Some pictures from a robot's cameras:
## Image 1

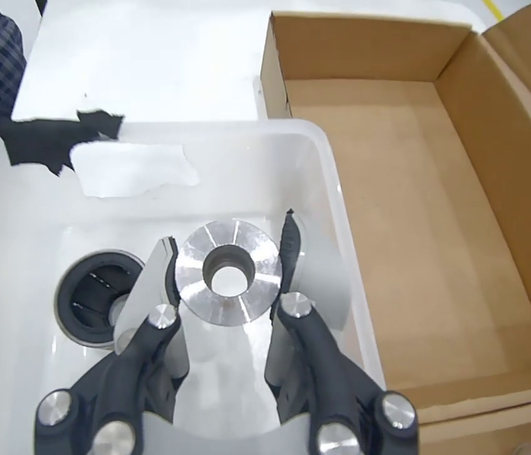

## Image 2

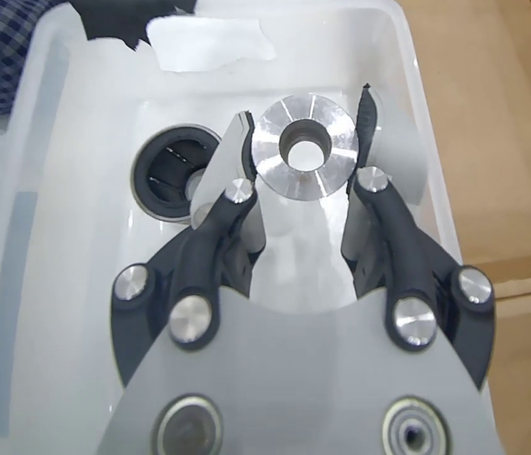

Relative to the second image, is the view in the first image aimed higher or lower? higher
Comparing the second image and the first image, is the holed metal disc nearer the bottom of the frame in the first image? yes
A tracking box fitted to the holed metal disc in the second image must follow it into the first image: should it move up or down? down
